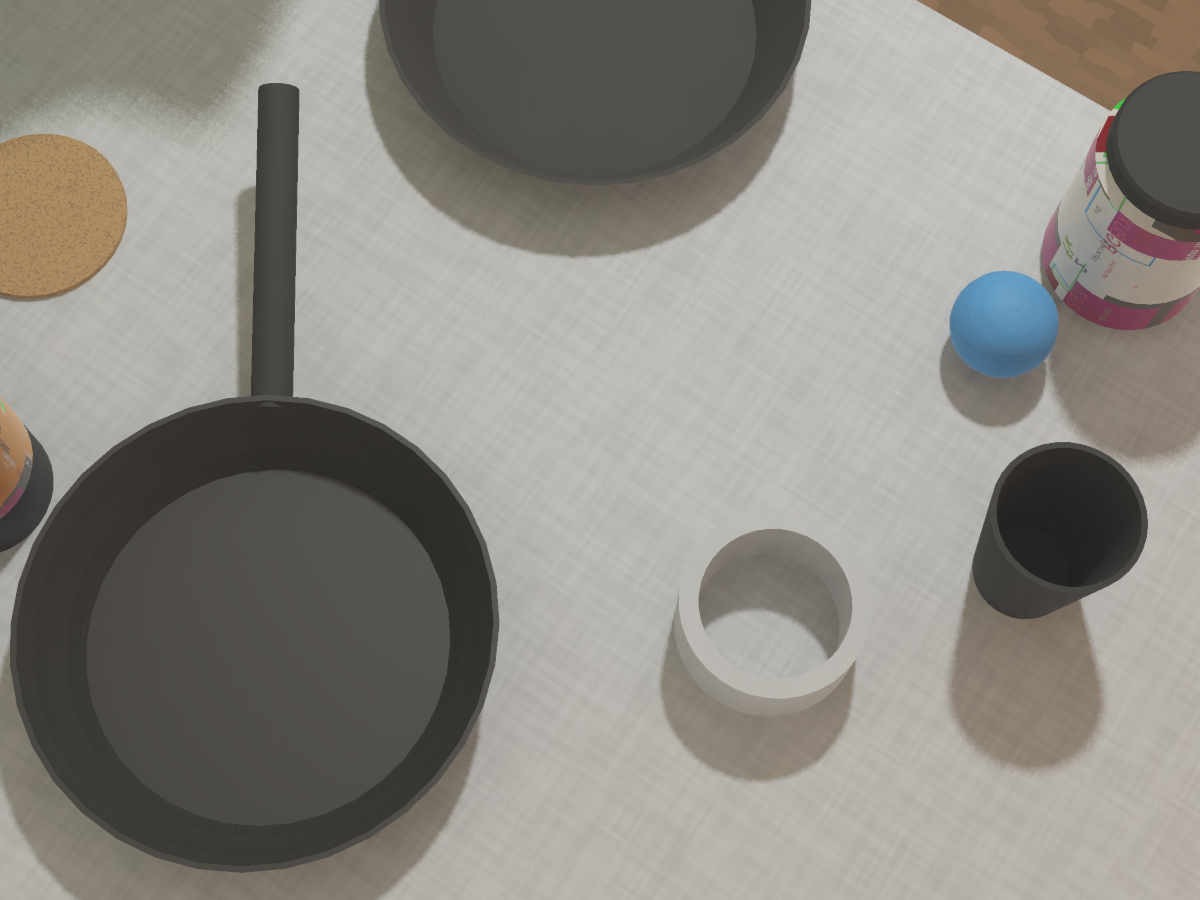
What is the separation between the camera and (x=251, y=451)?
975mm

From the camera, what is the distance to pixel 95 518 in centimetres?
95.1

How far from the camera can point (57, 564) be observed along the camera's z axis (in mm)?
938

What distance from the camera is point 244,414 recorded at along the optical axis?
958 mm

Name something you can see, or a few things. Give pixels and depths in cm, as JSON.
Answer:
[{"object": "ball", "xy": [1003, 324], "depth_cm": 96.1}, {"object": "pan", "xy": [255, 607], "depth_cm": 96.0}]

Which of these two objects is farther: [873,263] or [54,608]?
[873,263]

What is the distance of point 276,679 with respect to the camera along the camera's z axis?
949mm

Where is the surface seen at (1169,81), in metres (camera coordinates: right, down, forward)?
(0.278, -0.180, 0.911)

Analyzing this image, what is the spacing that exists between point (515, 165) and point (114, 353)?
240mm

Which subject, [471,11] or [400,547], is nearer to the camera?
[400,547]

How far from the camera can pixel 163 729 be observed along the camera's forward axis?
3.083 ft

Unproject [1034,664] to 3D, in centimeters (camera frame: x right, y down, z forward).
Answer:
(22.4, 11.0, 95.9)

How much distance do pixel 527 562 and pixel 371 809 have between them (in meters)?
0.153

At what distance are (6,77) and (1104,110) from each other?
626 mm

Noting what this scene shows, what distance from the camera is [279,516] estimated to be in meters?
0.976

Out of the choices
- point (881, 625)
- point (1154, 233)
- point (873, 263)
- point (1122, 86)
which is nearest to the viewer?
point (1154, 233)

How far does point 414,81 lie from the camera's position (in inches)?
40.20

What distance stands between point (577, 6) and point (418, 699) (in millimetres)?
412
